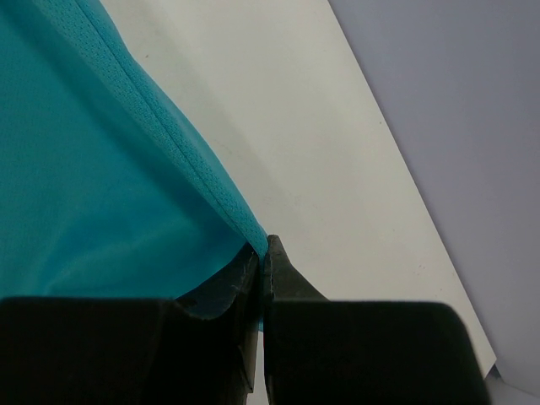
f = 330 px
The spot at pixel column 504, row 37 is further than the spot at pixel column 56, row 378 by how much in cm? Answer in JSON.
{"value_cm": 17.2}
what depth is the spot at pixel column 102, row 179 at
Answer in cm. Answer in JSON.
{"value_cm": 17.7}
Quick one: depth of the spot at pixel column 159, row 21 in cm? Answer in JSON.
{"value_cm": 21.5}
